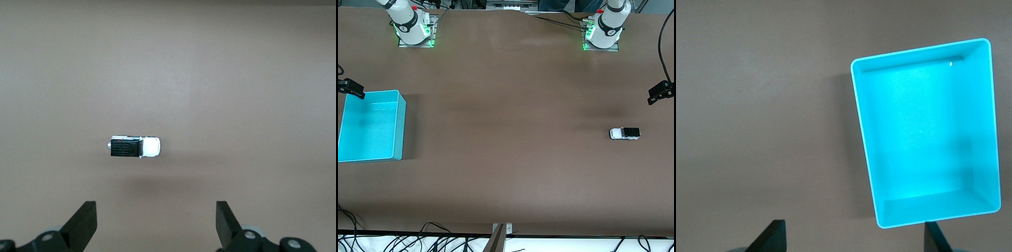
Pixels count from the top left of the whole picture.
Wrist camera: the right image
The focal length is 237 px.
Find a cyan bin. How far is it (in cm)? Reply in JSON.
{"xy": [926, 134], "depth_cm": 51.5}
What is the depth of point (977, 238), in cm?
54.9
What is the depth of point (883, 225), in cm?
43.8
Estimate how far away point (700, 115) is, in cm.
51.3
